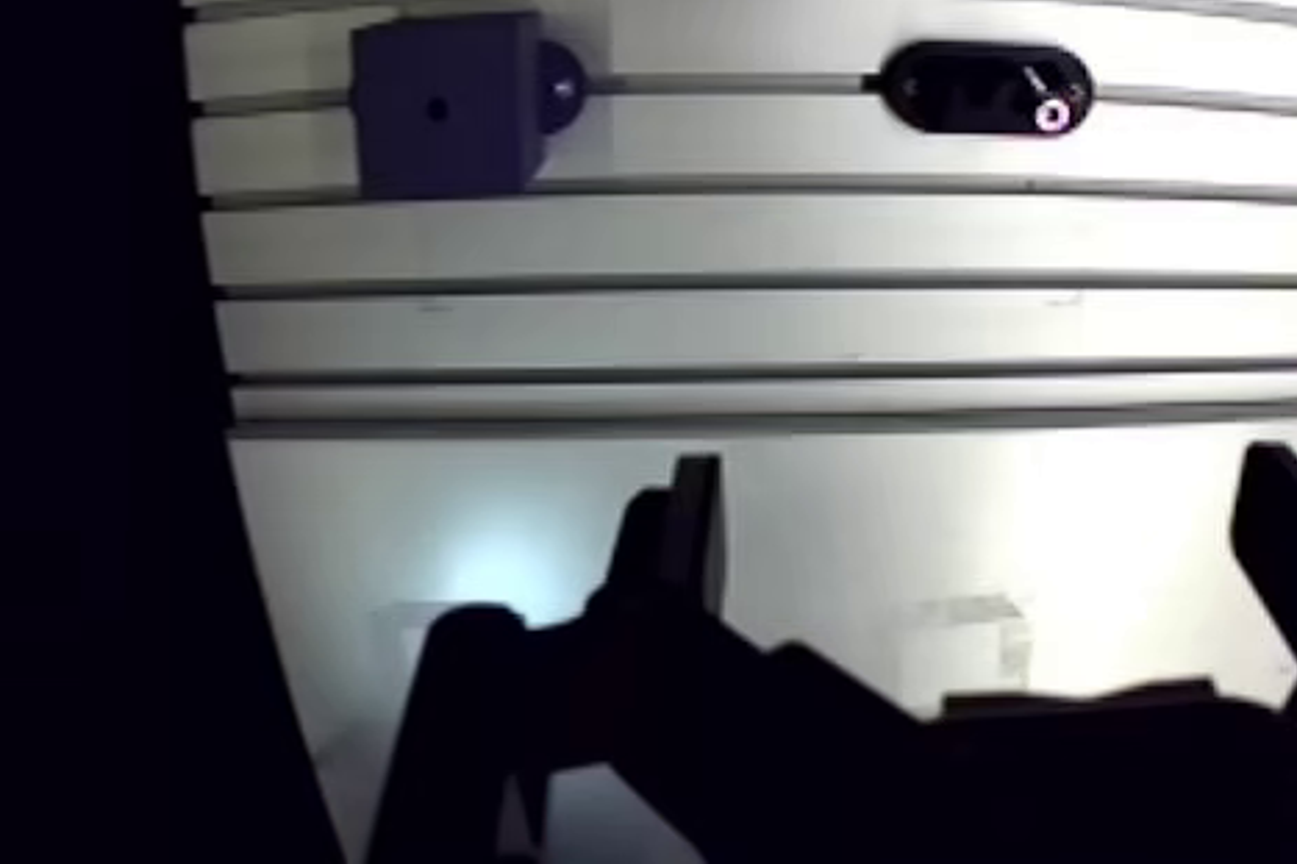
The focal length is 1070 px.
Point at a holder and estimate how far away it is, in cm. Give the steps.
Position in the image: (987, 87)
Opposite edges: (865, 87), (1092, 87)
Apparent span = 1092 − 865 = 227 px
Real span ≈ 11.4 cm
Depth = focal length × real span / apparent span = 1070 × 11.4 / 227 = 53.7 cm
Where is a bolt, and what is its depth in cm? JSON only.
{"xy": [1048, 109], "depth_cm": 50.1}
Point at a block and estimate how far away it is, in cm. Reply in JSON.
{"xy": [445, 101], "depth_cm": 42.7}
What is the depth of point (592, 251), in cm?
52.6
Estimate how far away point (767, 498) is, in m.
0.573
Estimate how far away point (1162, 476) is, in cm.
58.9
